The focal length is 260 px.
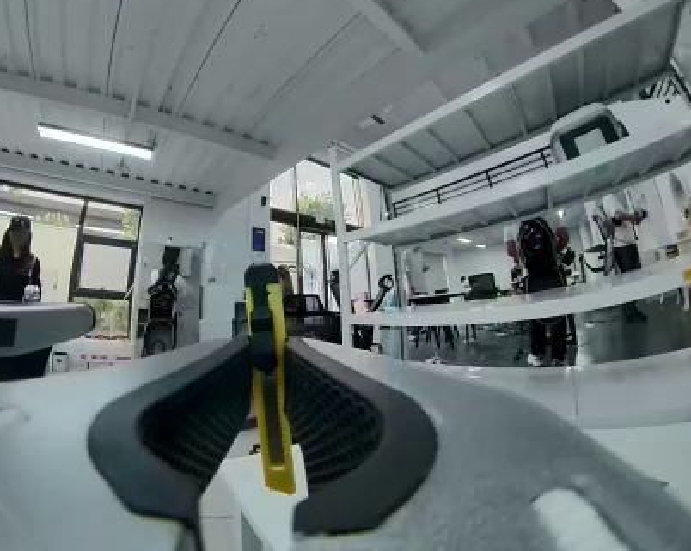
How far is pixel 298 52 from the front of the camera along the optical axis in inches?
56.20

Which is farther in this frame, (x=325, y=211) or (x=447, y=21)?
(x=325, y=211)

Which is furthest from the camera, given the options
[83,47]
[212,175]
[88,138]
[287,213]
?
[287,213]

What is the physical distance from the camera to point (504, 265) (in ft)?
21.049

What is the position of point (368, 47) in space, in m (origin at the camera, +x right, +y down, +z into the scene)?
(0.279, -1.623, 1.480)

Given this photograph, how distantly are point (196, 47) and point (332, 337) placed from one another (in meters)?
2.409

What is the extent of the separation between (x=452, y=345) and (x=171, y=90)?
4.203 metres

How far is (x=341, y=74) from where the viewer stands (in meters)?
1.721

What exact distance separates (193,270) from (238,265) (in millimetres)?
798

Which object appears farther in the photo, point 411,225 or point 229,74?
point 229,74

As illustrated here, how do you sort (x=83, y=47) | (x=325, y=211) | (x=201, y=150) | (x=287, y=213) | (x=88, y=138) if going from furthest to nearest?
1. (x=325, y=211)
2. (x=287, y=213)
3. (x=201, y=150)
4. (x=88, y=138)
5. (x=83, y=47)

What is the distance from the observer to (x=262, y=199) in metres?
4.543

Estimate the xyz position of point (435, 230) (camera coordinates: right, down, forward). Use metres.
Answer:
(0.511, -0.234, 1.474)

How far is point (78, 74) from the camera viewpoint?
92.2cm

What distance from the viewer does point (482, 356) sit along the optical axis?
9.668 feet

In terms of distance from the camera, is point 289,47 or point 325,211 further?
point 325,211

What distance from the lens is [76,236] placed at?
8.103 ft

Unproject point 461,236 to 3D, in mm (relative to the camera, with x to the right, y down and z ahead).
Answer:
(688, -208, 1541)

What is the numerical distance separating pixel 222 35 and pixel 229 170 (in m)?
2.129

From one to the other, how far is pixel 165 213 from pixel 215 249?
1005mm

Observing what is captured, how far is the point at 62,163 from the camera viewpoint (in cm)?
198.8

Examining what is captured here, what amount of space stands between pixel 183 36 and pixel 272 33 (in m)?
0.645

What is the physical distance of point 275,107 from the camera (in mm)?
1991
